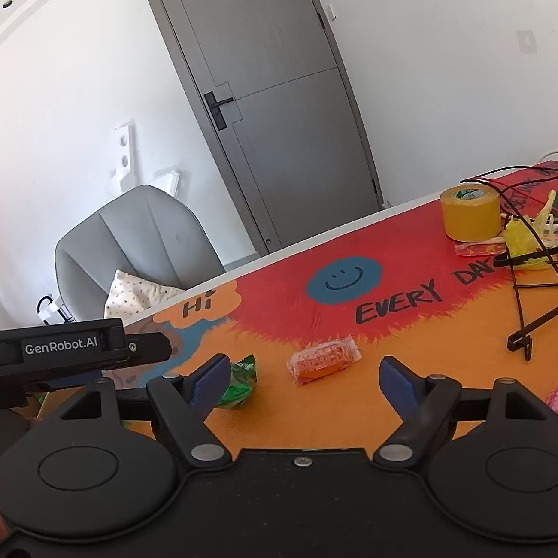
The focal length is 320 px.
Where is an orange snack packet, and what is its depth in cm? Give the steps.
Position in the image: (322, 359)
Opposite edges: (289, 372), (357, 347)
Size in pixels = √((357 − 289)² + (372 − 347)²) = 72 px
True size ≈ 6.5 cm
Depth = focal length × true size / size in pixels = 320 × 6.5 / 72 = 28.9 cm
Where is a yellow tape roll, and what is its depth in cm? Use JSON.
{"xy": [471, 213], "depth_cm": 33.5}
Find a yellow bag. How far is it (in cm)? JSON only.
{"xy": [523, 241], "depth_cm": 28.4}
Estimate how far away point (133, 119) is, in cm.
145.1
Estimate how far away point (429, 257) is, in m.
0.367
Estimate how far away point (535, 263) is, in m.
0.278
